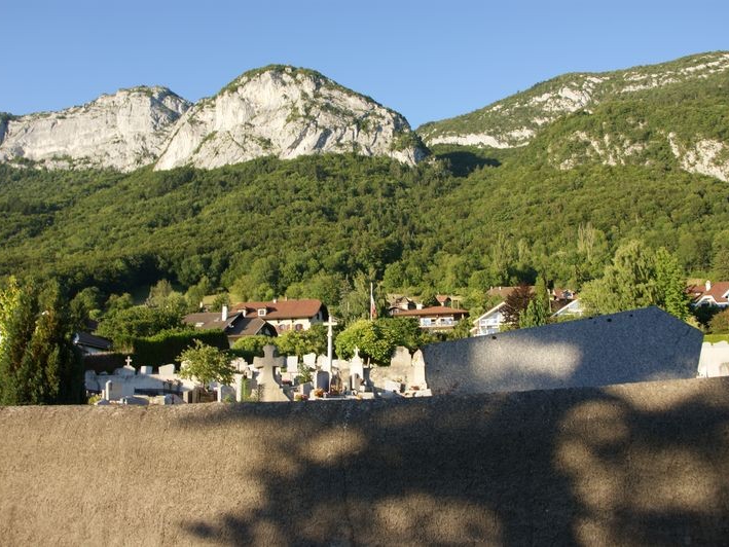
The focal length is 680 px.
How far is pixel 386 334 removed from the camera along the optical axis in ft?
136

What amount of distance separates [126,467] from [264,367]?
14766mm

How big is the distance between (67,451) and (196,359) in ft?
72.6

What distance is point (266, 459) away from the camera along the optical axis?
12.8ft

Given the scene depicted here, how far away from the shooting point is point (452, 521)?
11.5ft

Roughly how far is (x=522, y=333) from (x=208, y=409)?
3215 mm

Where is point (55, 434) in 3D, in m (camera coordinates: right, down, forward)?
(-2.08, 1.08, 4.56)

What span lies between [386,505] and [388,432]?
0.38m

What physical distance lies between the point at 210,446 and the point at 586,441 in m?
2.14

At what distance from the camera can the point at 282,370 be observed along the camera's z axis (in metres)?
30.5

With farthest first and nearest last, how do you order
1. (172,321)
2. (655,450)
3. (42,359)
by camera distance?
(172,321) → (42,359) → (655,450)

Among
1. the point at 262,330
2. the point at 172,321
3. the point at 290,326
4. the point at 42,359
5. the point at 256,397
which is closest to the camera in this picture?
the point at 42,359

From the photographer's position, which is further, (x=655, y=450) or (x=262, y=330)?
(x=262, y=330)

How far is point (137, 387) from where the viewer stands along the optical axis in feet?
79.1

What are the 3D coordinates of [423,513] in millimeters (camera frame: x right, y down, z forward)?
(306, 1255, 3570)

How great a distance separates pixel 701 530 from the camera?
3.20 metres

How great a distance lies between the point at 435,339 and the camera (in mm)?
52884

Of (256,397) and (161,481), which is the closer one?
(161,481)

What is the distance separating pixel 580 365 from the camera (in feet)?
20.1

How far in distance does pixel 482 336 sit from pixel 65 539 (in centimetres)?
397

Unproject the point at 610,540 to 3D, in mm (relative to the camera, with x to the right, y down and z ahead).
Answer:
(1184, 1287, 3310)

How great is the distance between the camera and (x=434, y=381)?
6.76m

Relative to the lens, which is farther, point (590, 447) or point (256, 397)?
point (256, 397)
